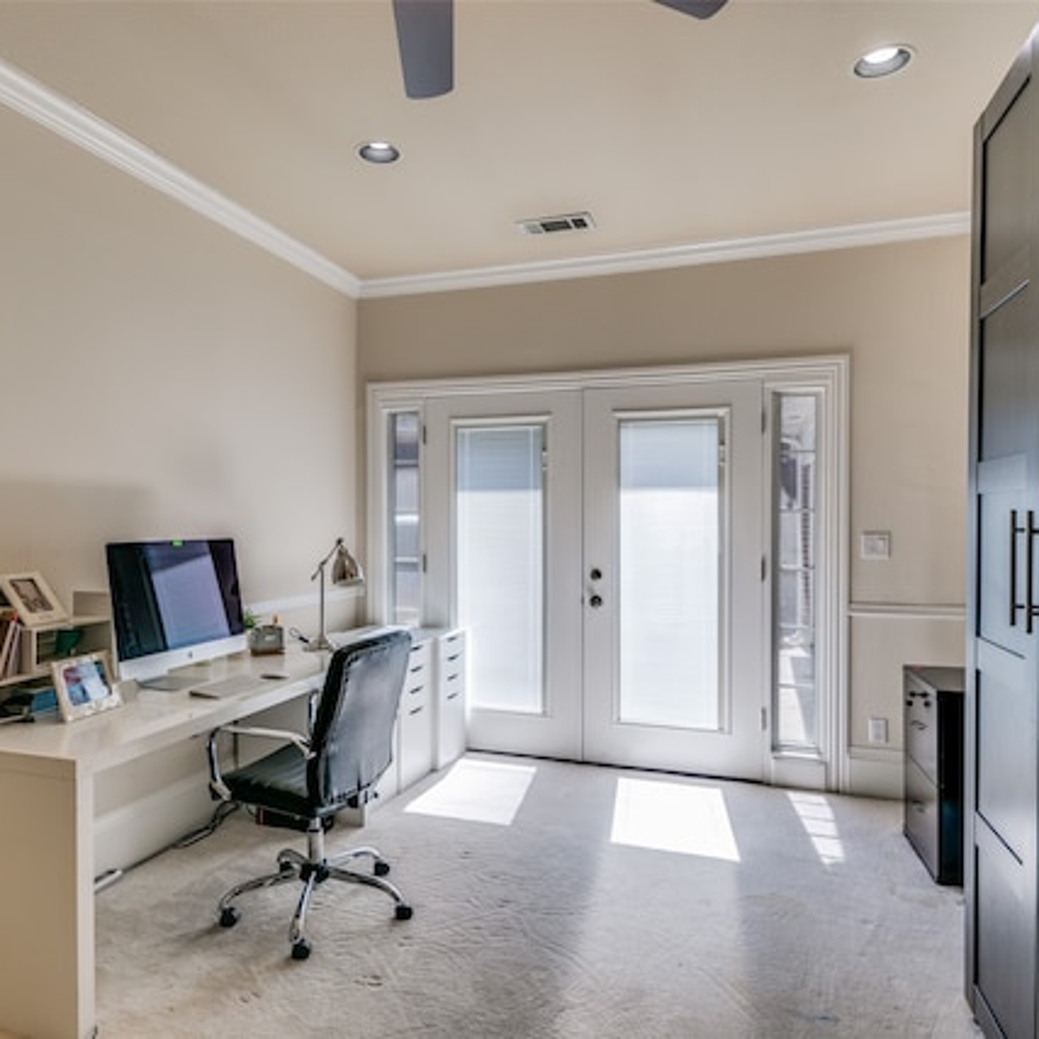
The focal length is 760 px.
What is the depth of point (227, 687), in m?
2.72
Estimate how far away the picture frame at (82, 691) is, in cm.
235.5
